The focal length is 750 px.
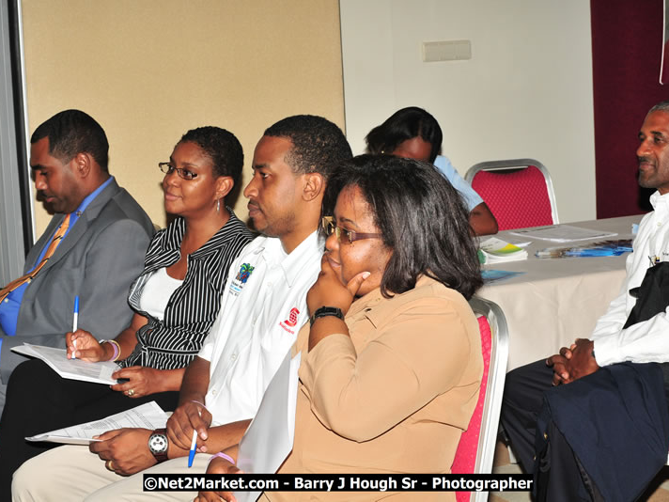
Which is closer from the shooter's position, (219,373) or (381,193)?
(381,193)

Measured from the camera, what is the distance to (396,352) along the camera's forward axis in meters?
1.38

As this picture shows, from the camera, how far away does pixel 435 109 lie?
4.92m

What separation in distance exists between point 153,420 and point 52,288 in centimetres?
79

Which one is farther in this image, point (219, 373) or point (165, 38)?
point (165, 38)

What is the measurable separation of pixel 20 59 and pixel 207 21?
3.48ft

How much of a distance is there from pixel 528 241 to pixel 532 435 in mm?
1196

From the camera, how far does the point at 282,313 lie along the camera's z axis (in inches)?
76.3

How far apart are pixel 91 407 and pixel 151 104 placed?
97.8 inches

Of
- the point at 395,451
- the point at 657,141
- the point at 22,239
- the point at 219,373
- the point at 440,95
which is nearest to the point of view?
the point at 395,451

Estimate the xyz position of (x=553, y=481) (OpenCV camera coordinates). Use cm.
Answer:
(57, 60, 196)

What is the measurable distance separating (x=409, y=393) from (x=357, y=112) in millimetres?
3565

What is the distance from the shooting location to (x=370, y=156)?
1.71 metres

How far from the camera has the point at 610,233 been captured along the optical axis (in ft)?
11.4

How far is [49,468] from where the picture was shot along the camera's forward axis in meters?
1.95

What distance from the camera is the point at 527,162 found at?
4.26 m

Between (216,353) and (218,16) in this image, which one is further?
(218,16)

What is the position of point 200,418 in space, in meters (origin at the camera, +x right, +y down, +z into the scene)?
(-0.34, 0.43, 1.91)

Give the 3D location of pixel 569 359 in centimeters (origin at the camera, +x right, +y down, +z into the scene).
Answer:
(73, 34, 235)

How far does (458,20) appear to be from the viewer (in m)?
4.91

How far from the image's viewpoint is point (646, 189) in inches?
198

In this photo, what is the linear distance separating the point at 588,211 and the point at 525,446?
3223 millimetres

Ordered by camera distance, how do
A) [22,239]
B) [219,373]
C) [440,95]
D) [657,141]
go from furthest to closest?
[440,95], [22,239], [657,141], [219,373]
